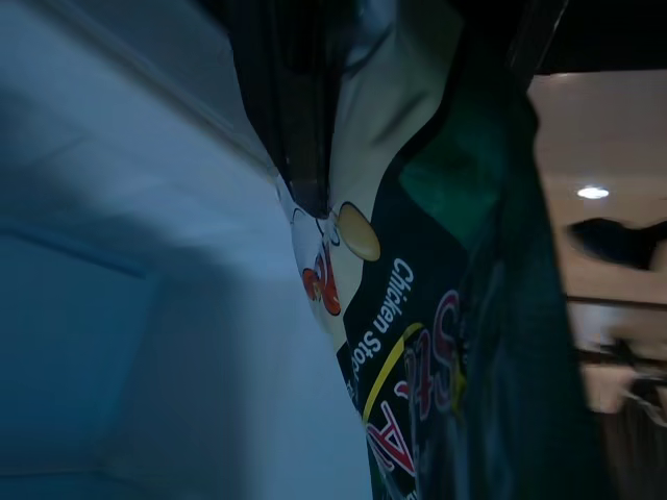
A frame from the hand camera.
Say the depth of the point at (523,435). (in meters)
0.066

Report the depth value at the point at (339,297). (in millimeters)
105

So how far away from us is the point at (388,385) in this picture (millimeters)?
103

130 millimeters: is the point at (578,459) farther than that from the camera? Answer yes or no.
No

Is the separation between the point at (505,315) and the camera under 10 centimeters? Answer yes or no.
Yes

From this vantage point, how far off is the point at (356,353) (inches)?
4.3

